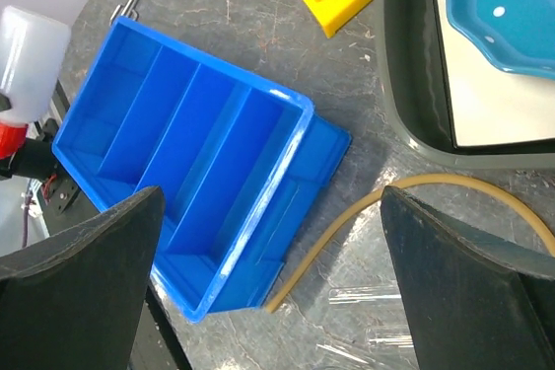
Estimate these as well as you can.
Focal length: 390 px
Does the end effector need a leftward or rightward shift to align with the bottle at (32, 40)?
left
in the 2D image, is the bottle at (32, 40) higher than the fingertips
yes
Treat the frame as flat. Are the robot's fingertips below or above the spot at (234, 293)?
above
